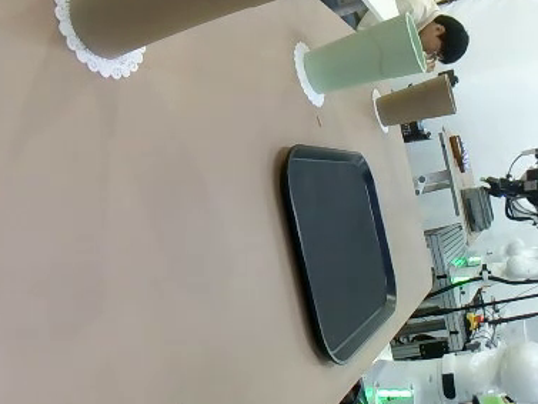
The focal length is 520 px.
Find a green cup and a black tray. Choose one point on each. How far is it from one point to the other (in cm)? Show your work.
Green cup: at (383, 52), depth ≈ 66.4 cm
Black tray: at (328, 187), depth ≈ 69.7 cm
Gap in the image plane ≈ 19.6 cm
Depth gap = 69.7 - 66.4 = 3.3 cm
Straight-line distance = √(gap in the image plane² + depth gap²) = √(19.6² + 3.3²) = 19.9 cm
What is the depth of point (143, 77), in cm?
36.5
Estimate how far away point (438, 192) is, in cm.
238.4
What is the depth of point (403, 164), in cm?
124.6
